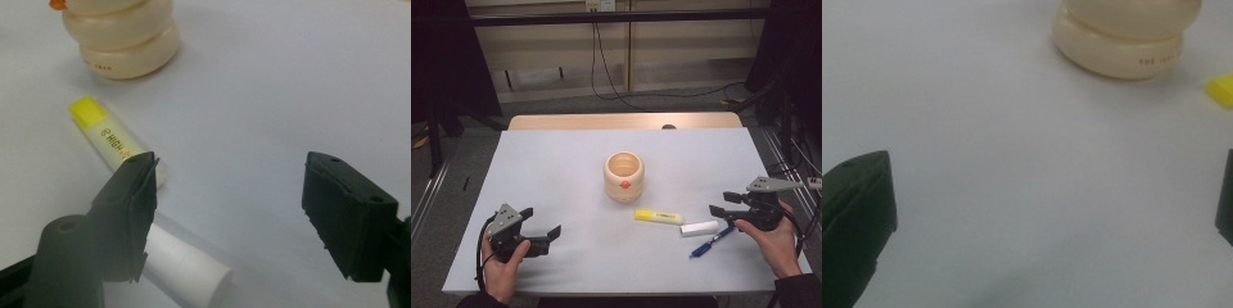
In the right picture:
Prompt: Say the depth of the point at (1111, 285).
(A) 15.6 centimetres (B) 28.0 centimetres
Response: A

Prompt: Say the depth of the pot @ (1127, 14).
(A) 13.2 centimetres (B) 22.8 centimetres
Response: B

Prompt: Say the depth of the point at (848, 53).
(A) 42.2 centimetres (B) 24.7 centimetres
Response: B

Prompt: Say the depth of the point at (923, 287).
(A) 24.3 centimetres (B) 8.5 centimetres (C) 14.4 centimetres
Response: C

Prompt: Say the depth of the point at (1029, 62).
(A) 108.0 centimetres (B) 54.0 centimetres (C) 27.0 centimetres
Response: C

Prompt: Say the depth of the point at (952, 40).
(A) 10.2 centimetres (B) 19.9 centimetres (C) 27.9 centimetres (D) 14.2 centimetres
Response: C

